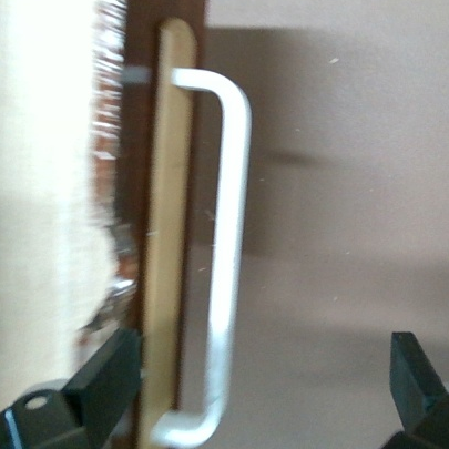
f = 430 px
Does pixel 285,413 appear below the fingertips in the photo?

Yes.

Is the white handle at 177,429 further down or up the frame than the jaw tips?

Down.

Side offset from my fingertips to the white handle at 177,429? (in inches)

Left 1.4 in.

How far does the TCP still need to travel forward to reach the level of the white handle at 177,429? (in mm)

13 mm.

